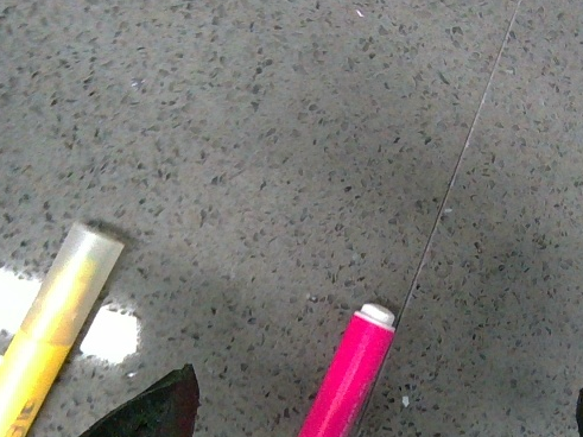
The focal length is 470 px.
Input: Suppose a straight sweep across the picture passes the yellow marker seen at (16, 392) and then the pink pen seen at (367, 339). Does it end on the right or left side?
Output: right
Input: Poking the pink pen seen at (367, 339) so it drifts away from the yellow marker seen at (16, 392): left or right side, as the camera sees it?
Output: left
